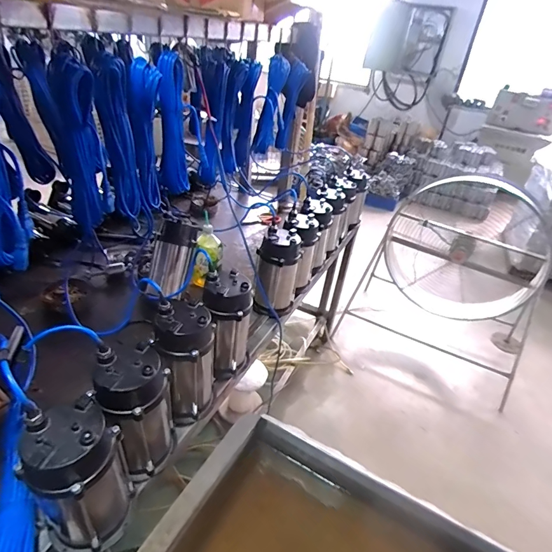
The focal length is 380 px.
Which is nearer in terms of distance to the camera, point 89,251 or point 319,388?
point 89,251

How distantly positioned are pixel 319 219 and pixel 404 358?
1322 mm

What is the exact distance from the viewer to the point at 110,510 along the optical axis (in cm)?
65.1

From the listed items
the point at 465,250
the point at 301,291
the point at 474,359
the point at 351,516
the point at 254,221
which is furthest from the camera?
the point at 474,359

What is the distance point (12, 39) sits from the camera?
868 millimetres

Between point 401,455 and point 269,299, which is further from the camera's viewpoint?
point 401,455

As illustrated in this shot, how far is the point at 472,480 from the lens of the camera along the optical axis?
66.36 inches

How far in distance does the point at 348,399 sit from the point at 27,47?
1847mm

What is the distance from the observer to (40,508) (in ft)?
2.153

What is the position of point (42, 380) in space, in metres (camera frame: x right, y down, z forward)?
(-0.555, 0.249, 0.909)

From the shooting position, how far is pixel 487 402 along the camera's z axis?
6.585ft

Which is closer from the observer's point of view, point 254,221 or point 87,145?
point 87,145

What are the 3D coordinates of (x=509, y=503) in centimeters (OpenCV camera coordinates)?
(97.0, 94.9, 159.2)

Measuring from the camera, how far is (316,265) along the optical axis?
1412 mm

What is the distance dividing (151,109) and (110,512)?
0.824 meters

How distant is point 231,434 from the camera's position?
84.7cm

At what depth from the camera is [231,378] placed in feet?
3.226

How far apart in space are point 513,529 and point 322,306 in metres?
1.246

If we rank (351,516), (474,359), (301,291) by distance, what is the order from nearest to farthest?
1. (351,516)
2. (301,291)
3. (474,359)

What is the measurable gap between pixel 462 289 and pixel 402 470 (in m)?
1.004

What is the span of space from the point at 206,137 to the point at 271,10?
469 millimetres

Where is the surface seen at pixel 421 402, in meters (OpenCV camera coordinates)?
(0.766, 0.662, 2.007)

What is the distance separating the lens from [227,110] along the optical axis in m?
1.153
